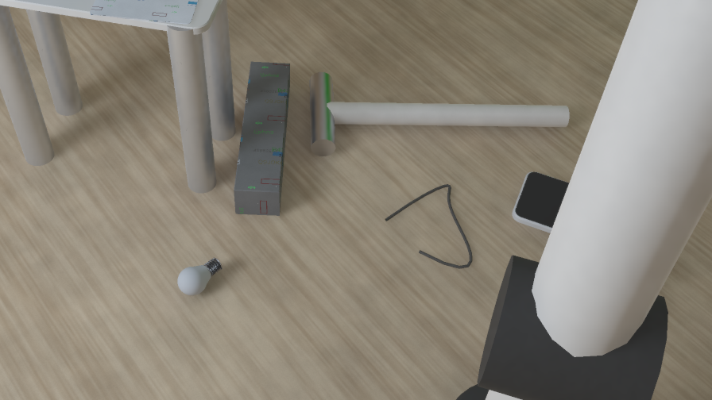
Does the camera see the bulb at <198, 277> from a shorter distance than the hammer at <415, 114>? yep
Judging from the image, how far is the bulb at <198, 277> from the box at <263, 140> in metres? About 0.17 m.
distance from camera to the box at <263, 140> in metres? Its depth is about 0.83 m.
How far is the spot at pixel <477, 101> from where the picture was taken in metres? I'd say 0.95 m.
